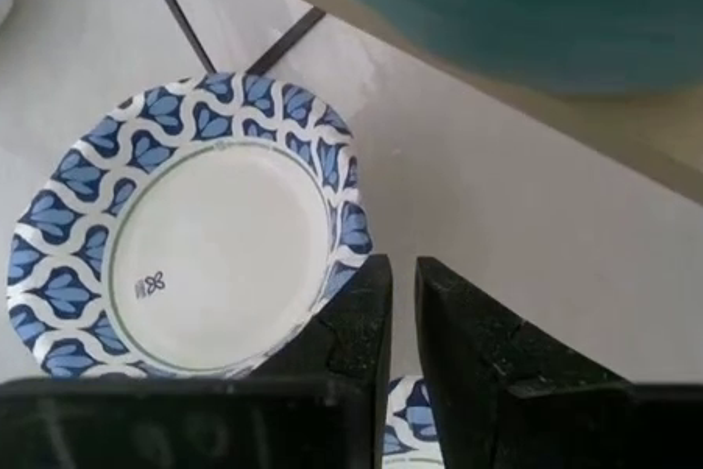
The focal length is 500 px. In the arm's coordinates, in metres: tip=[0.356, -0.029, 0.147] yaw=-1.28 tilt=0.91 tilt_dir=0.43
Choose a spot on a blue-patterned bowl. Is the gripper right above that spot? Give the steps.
Blue-patterned bowl: pixel (192, 240)
Spot straight below the gripper: (438, 393)
Offset right in the image ≈ -0.132 m
Offset up in the image ≈ 0.083 m
Image right, in the arm's axes = (cos(yaw), sin(yaw)) = (cos(-1.28), sin(-1.28)) = (0.287, -0.958)
Image up, in the arm's axes = (-sin(yaw), cos(yaw)) = (0.958, 0.287)
Move = offset right × image right + offset up × image up = -0.132 × (0.287, -0.958) + 0.083 × (0.958, 0.287) = (0.042, 0.150) m
New position = tip + move = (0.356, -0.029) + (0.042, 0.150) = (0.398, 0.121) m
Distance to move = √(0.042² + 0.150²) = 0.156 m
Lined up (within 0.02 m)? 0.156 ≥ 0.02, so no
